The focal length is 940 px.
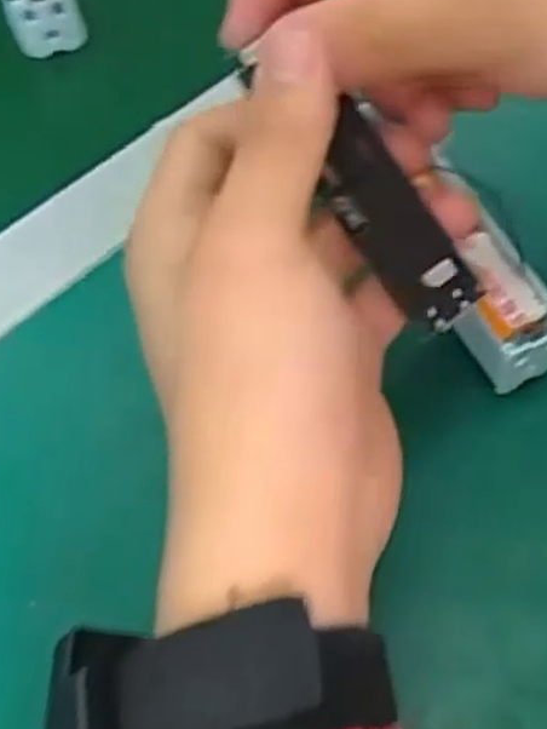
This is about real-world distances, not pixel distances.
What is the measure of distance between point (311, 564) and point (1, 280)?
21.2 centimetres

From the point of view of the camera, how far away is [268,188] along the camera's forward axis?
0.21 metres

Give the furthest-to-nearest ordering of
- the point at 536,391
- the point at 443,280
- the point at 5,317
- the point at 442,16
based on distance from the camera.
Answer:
the point at 5,317 → the point at 536,391 → the point at 443,280 → the point at 442,16

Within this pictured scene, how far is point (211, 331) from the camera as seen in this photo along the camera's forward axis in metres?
0.21

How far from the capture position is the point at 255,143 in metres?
0.22

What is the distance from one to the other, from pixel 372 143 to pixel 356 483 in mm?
92

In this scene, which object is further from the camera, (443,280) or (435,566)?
(435,566)

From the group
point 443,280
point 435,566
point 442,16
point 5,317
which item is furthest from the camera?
point 5,317

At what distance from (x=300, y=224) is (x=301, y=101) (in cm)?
3.2

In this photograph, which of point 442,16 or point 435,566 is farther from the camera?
point 435,566

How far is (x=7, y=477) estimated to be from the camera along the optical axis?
332 millimetres

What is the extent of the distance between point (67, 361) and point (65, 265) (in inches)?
2.21

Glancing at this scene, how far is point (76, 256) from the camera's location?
0.38 metres

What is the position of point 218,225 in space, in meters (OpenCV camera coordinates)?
(-0.012, -0.031, 0.212)

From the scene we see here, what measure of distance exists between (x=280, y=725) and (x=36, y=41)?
33.6 cm

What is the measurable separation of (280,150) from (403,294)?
0.06 meters

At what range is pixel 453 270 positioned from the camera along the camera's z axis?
0.25 metres

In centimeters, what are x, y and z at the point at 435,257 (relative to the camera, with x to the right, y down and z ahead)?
(4.4, -2.9, 25.0)

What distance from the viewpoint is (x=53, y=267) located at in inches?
14.95

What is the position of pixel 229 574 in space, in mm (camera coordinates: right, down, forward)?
(-8, 43, 204)

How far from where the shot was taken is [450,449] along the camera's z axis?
29.9 cm

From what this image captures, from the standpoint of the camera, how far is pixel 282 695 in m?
0.20

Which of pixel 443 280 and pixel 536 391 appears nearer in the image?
pixel 443 280
